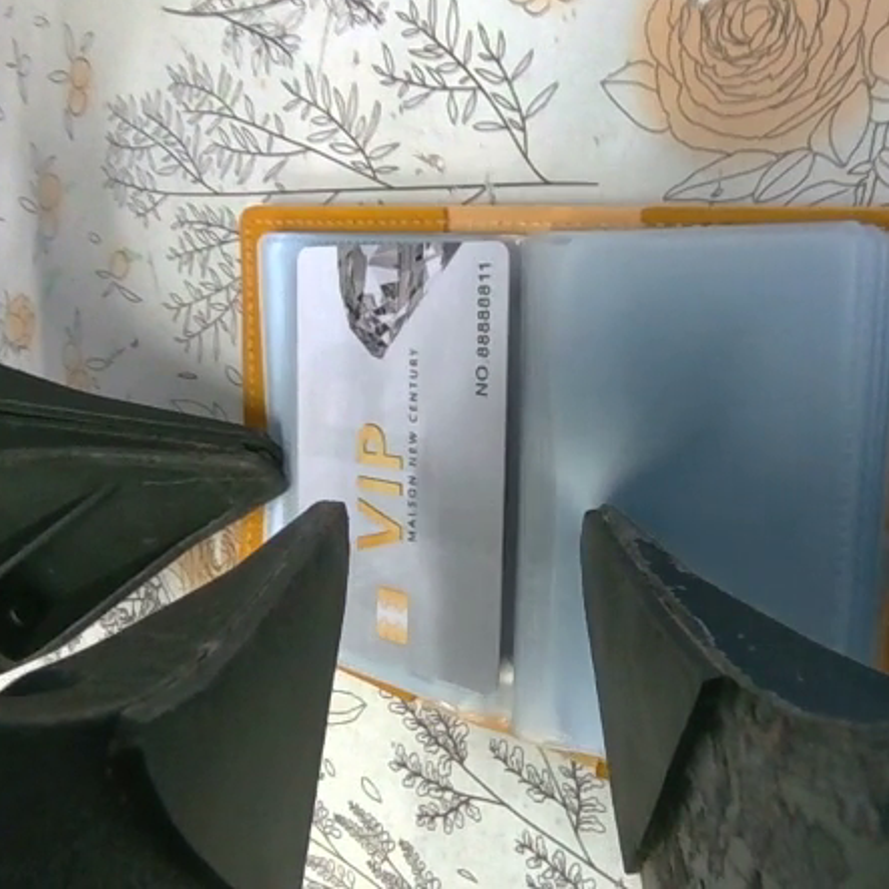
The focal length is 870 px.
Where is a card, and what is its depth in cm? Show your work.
Position in the image: (398, 298)
Edges: (398, 670), (403, 238)
Span in pixels = sqrt((403 - 398)^2 + (670 - 238)^2) = 432 px
True span ≈ 8.8 cm
Distance from the camera = focal length * true span / span in pixels = 870 * 8.8 / 432 = 17.7 cm
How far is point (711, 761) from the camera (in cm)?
7.1
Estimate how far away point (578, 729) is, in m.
0.156
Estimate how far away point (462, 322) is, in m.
0.161
